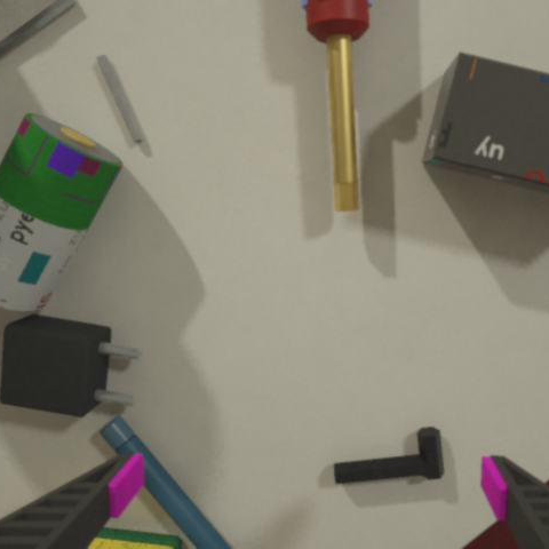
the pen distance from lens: 0.210m.
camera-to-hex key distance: 0.207m.
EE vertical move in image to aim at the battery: Up.
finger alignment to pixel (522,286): Right: 0.077m, up: 0.043m.
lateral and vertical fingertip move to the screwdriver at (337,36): Right: 0.007m, up: 0.130m.
